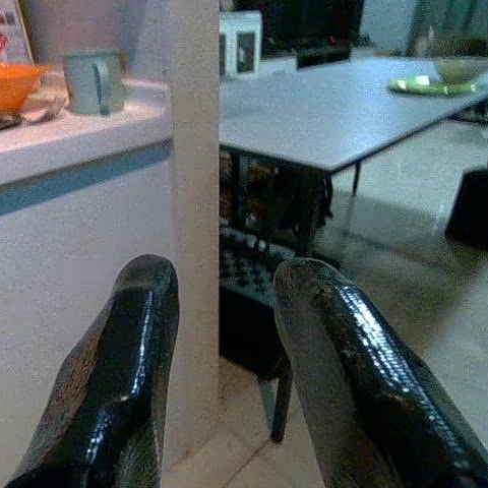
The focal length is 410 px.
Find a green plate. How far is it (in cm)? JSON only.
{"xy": [419, 85], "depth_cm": 106.7}
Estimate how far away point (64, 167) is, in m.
0.471
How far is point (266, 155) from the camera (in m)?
0.637
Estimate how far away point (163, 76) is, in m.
0.530
